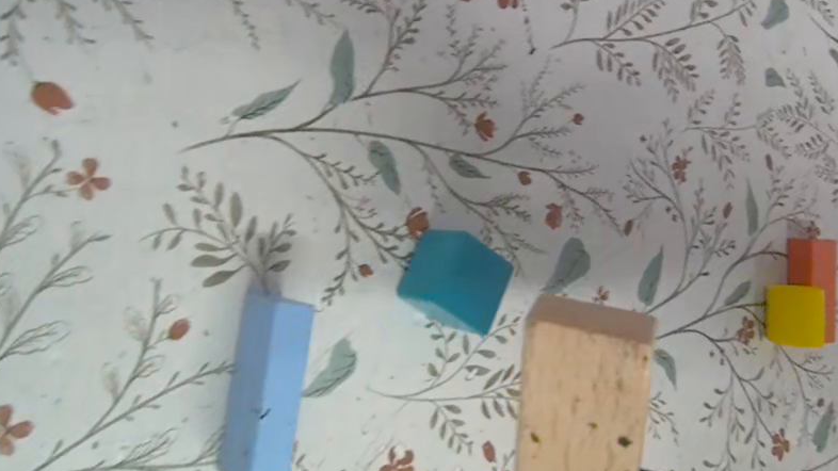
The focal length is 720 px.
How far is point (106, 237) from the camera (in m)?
0.236
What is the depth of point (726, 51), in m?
0.417
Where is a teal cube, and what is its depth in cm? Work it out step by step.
Position in the image: (458, 277)
Edge pixels: (412, 258), (501, 300)
Apparent size = sqrt((501 - 412)^2 + (300 - 258)^2) = 98 px
Actual size ≈ 3.9 cm
Depth = focal length * actual size / apparent size = 720 * 3.9 / 98 = 28.7 cm
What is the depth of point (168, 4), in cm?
24.8
